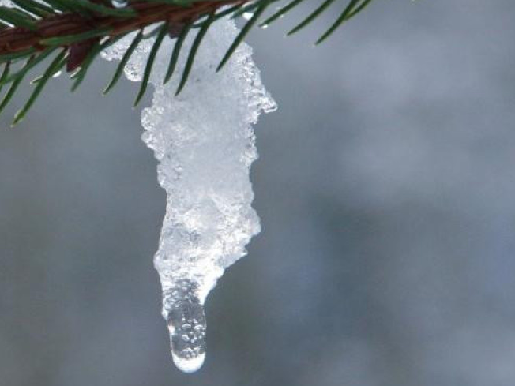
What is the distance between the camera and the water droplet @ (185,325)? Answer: 18.4 centimeters
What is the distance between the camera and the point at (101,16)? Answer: 14.3 centimeters
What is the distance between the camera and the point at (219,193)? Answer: 17.5 centimeters
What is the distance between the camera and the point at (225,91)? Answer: 16.9 centimeters
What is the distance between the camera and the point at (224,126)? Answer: 17.1 centimeters
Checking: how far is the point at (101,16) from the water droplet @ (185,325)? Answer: 6.0 centimeters
